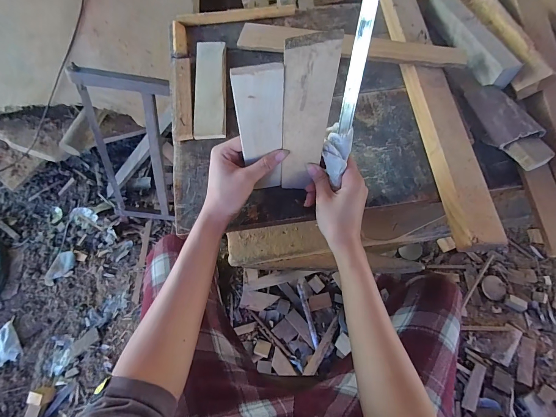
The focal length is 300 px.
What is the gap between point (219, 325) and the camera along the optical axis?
1.699 ft

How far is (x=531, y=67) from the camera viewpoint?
1.434 ft

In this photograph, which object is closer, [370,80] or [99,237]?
[370,80]

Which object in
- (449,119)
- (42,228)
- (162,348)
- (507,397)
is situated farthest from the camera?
(42,228)

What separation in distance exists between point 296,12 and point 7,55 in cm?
110.2

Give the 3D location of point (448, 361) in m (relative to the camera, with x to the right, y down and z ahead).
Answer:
(0.273, 0.244, 0.471)

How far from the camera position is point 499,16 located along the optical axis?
1.603 ft

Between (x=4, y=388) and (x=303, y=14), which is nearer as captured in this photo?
(x=303, y=14)

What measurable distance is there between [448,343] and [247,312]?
690 millimetres

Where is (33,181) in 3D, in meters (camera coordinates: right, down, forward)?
(-1.021, -0.115, 1.234)

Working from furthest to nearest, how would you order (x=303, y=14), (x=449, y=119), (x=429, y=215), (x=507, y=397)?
(x=507, y=397) > (x=303, y=14) > (x=429, y=215) > (x=449, y=119)

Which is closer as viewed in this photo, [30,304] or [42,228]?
[30,304]

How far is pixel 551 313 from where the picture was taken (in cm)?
102.4

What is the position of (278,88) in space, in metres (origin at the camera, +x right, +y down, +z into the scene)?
(0.001, -0.115, 0.283)

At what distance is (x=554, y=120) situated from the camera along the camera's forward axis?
1.418 ft

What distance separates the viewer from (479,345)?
0.971m

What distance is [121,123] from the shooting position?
1.141 meters

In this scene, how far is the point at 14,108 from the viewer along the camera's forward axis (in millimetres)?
1106

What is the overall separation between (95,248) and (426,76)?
1.166 m

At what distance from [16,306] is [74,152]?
57.7 centimetres

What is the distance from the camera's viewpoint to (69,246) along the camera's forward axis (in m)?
1.111

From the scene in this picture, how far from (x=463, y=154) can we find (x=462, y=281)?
2.854 ft

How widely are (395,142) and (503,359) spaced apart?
942 mm
